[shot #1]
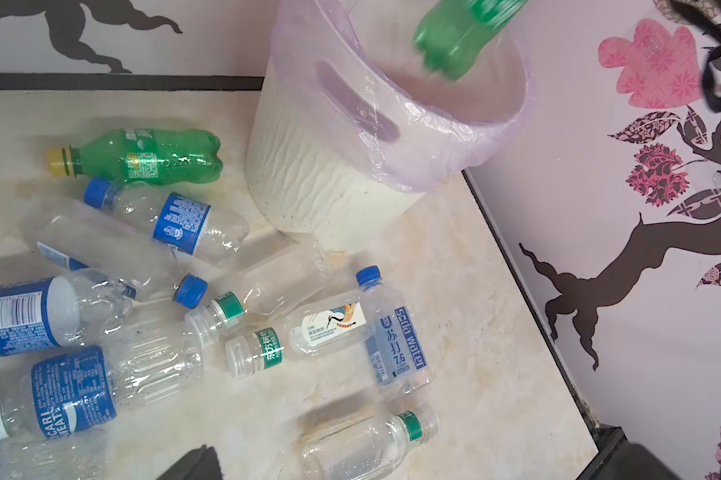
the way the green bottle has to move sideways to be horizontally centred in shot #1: right.
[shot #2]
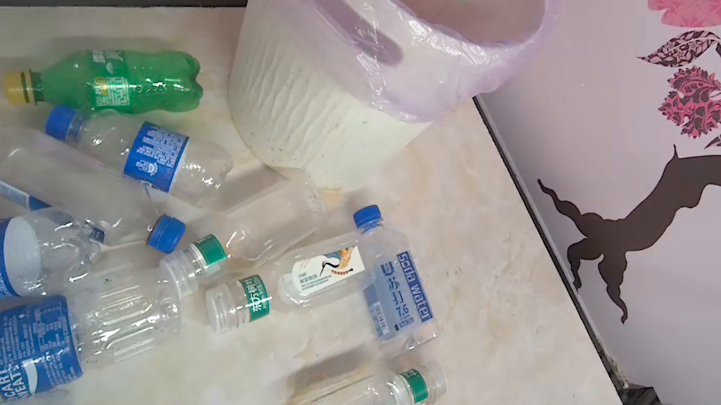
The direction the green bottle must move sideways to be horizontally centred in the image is right.
